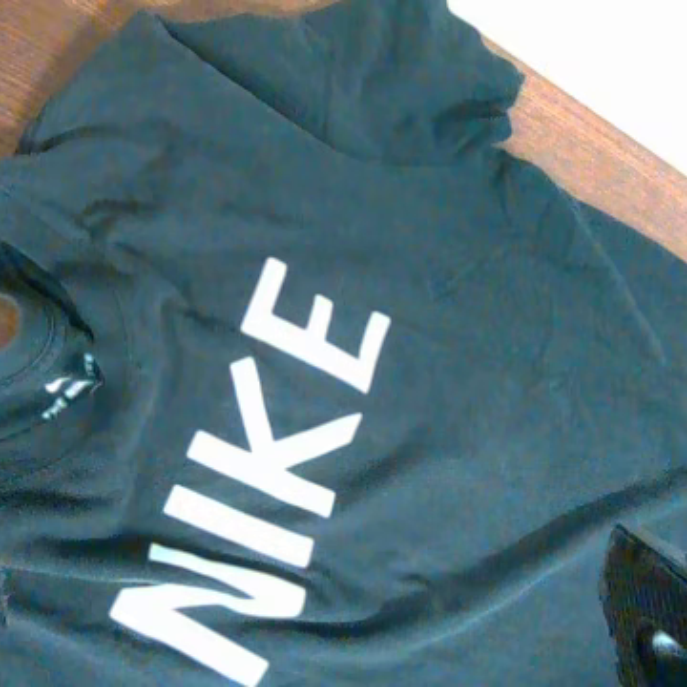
Looking at the image, does the fabric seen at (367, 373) sit to the right of the end effector? (yes/no) Answer: Yes
How deep is the fabric relative to the fingertips, in the gripper's pointing direction? A rough figure will do. Answer: 245 millimeters
